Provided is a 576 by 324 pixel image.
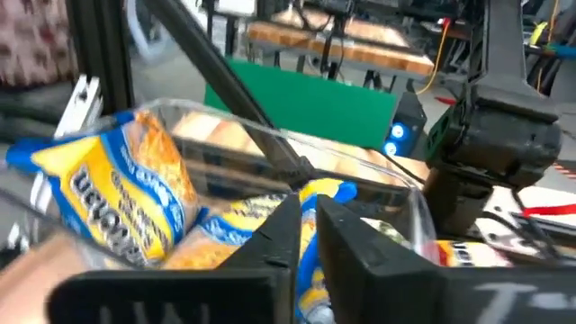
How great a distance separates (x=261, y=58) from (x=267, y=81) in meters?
0.16

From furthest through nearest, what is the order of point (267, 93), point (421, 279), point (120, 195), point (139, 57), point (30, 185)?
1. point (139, 57)
2. point (267, 93)
3. point (30, 185)
4. point (120, 195)
5. point (421, 279)

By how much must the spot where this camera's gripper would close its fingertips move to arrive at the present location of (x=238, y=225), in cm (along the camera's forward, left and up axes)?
(10.3, 4.5, -2.9)

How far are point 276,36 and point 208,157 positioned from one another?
99.5 centimetres

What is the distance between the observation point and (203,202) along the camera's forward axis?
11.93 inches

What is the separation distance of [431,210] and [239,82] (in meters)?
0.23

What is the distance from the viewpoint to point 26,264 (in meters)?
0.22

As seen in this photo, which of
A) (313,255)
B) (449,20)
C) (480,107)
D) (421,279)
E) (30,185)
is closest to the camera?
(421,279)

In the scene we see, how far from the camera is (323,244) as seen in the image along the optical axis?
0.09 meters

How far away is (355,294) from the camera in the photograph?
0.07m

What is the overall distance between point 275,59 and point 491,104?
44.40 inches

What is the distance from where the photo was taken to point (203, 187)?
31.9 centimetres

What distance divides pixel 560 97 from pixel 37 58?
17.632 ft

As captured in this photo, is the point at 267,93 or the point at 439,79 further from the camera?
the point at 439,79

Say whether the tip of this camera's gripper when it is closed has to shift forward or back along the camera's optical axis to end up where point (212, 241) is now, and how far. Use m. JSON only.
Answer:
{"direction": "forward", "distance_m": 0.094}

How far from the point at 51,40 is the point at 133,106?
2.32m

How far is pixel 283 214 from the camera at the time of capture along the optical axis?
8.6 cm

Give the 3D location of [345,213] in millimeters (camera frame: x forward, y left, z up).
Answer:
(86, -17, -16)

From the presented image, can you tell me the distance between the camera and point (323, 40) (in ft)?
3.82

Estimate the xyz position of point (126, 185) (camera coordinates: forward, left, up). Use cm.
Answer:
(19.0, 10.4, -1.7)

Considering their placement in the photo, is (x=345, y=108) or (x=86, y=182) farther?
(x=345, y=108)

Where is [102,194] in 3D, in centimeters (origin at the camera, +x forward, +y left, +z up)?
(17.0, 10.8, -2.0)

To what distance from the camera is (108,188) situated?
0.574 ft

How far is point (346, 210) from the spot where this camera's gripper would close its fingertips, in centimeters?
2.1

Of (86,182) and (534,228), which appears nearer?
(86,182)

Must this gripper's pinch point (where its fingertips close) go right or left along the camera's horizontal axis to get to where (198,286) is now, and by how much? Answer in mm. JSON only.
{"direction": "left", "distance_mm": 21}

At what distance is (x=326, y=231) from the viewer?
8.6cm
